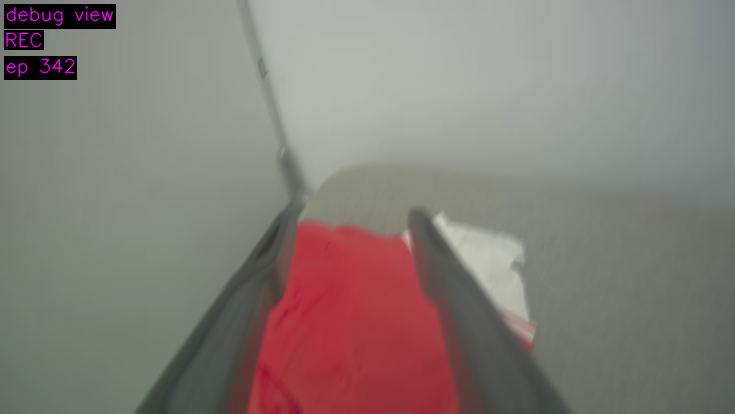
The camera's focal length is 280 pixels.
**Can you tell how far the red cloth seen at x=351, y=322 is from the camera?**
I'd say 233 millimeters.

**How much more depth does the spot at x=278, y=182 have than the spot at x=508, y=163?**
The spot at x=278, y=182 sits 183 millimeters further back.

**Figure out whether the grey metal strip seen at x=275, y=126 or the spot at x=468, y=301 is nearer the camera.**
The spot at x=468, y=301 is the nearer one.

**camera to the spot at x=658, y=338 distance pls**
Looks like 241 millimeters.

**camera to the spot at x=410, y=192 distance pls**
I'd estimate 438 millimeters.

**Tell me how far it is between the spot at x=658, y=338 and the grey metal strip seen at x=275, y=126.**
approx 770 millimeters

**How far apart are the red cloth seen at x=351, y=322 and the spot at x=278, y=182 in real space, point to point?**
About 618 millimeters.

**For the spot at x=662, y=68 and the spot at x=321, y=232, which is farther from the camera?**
Looks like the spot at x=662, y=68.

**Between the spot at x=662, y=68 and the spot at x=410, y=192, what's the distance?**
About 451 millimeters, straight-line.

